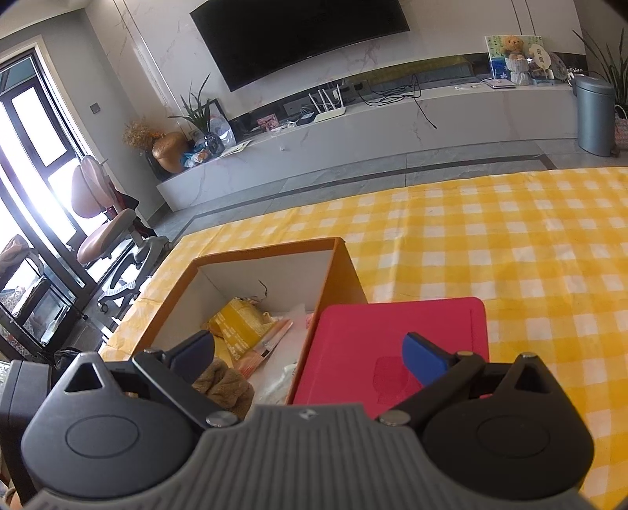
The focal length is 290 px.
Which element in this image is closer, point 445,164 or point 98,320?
point 445,164

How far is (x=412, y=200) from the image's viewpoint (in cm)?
44.8

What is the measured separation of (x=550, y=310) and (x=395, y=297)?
0.180 metres

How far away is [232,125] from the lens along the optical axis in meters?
1.848

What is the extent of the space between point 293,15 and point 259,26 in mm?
210

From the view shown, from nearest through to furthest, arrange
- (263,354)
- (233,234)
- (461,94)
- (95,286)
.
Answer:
(263,354), (233,234), (461,94), (95,286)

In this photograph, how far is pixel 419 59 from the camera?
4.038ft

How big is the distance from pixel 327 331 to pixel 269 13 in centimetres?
172.3

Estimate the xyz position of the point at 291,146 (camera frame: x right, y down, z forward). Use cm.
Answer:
(-10.9, -68.3, 160.1)

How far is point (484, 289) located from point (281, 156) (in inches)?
62.41

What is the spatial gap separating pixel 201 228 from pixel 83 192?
0.815m

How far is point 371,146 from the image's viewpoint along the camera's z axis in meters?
1.473

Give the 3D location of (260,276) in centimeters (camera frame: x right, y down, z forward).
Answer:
(-5.7, 1.4, 33.5)

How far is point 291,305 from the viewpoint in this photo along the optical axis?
1.159 feet

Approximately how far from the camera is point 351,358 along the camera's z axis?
0.169 m

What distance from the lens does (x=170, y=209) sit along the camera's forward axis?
2.255 metres

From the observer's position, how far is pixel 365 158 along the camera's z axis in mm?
1534

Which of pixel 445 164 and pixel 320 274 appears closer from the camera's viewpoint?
pixel 320 274

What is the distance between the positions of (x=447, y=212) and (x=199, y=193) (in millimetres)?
2002

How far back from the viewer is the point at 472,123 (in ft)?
3.908

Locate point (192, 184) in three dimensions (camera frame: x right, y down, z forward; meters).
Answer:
(-0.875, -0.596, 2.006)

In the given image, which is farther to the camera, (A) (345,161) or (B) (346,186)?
(A) (345,161)

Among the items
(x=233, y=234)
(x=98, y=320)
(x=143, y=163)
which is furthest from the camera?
(x=143, y=163)
